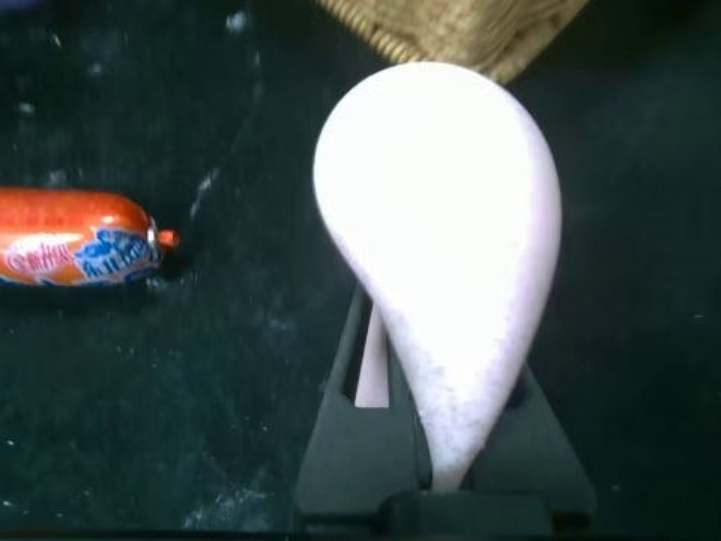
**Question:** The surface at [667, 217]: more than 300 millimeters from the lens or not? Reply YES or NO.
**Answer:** NO

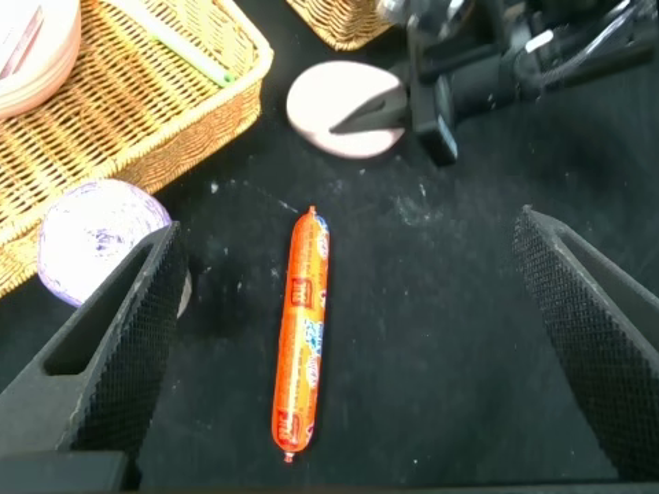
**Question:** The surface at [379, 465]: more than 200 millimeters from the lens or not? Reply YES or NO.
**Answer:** YES

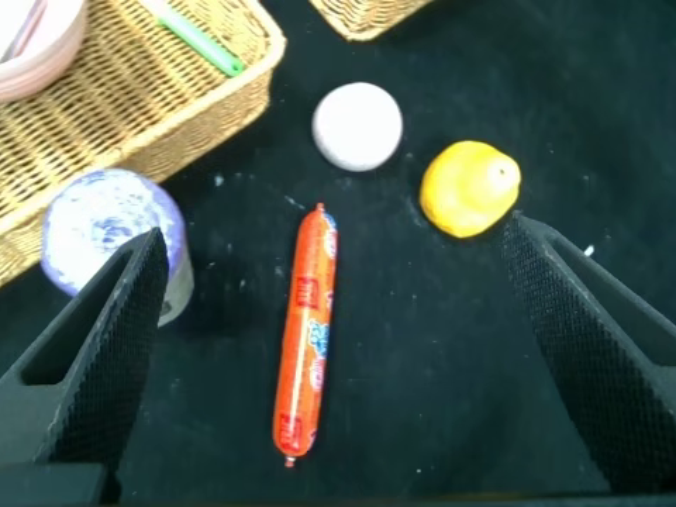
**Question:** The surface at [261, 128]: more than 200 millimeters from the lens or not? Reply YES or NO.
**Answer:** YES

